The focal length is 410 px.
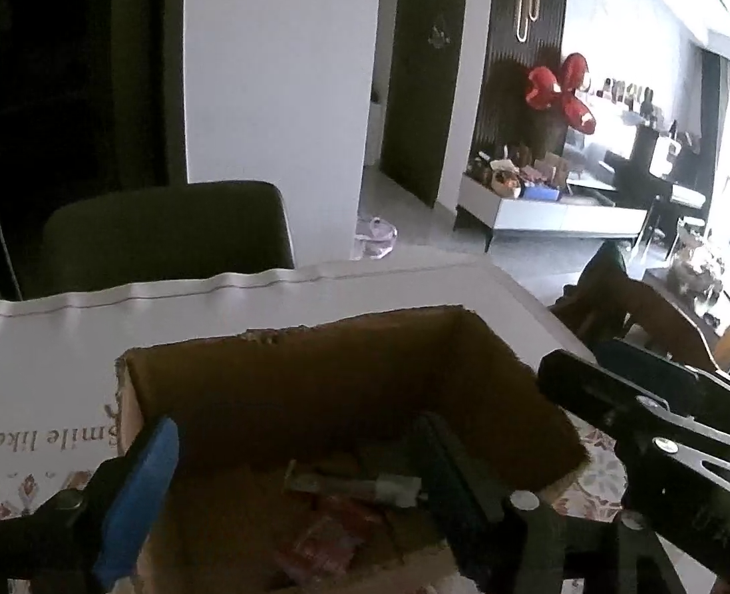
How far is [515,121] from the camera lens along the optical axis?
2417 millimetres

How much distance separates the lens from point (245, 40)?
98.4cm

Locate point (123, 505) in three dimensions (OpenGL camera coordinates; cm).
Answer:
(-4.9, -4.4, -6.7)

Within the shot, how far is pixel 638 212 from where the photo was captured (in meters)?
2.927

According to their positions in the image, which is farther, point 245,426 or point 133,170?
point 133,170

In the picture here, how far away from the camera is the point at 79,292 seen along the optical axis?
47.5 centimetres

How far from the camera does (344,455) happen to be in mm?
328

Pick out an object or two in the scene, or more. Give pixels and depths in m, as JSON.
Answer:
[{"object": "box", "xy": [339, 366], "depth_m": 0.268}]

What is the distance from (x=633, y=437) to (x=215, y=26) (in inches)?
49.32

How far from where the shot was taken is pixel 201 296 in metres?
0.503

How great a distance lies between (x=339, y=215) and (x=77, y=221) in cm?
107.3

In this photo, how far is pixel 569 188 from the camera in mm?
2623

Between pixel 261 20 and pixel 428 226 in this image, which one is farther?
pixel 428 226

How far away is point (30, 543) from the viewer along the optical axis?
47 millimetres

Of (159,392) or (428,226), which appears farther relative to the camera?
(428,226)

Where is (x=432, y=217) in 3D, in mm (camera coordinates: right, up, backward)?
(483, 557, -2835)

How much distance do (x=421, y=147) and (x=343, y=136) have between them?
6.045ft

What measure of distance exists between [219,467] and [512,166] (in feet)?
7.862
